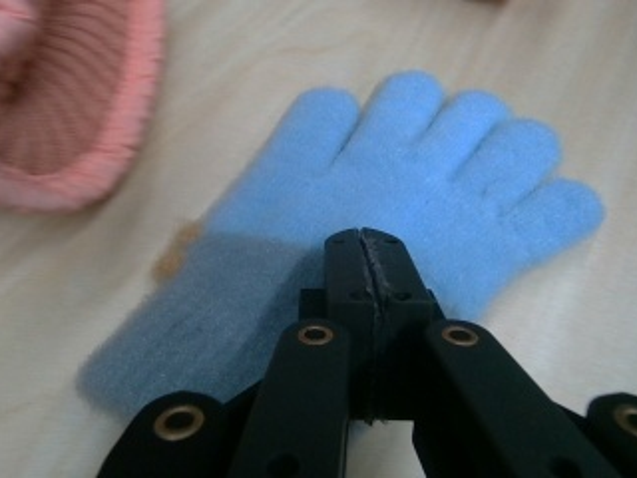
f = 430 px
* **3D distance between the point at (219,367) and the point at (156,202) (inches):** 2.2
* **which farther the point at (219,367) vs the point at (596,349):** point at (596,349)
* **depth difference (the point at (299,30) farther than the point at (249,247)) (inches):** 2.0
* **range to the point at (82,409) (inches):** 3.9
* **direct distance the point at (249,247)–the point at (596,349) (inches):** 3.7
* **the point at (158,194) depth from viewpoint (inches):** 4.8
